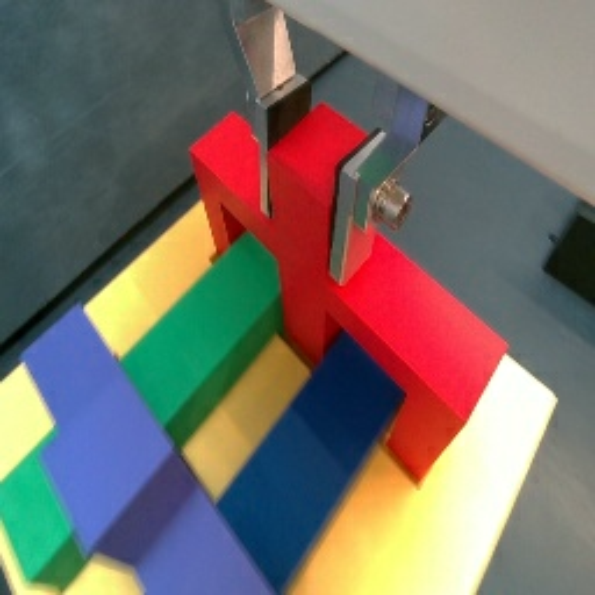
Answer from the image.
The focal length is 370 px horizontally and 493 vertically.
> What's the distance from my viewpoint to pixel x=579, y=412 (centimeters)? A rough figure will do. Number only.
24
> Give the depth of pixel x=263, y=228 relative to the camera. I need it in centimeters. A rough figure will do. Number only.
16
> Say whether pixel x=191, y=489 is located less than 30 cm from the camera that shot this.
Yes.
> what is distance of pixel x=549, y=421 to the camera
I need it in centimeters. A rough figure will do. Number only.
24
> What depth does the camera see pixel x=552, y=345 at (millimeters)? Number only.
266
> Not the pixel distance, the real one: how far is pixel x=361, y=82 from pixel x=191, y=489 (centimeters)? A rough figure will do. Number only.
39
